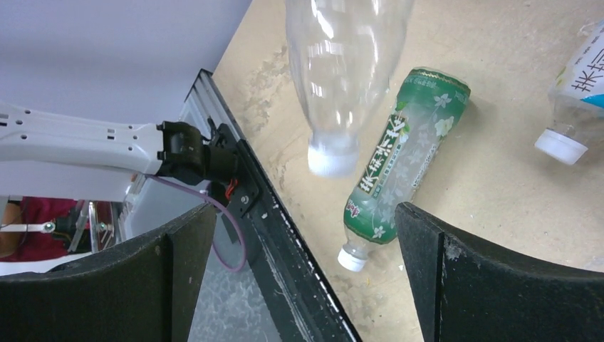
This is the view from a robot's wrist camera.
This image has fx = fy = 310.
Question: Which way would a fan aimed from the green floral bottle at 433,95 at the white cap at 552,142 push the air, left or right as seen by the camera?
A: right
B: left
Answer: A

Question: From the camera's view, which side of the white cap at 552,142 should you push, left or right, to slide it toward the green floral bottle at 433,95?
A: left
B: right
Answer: B

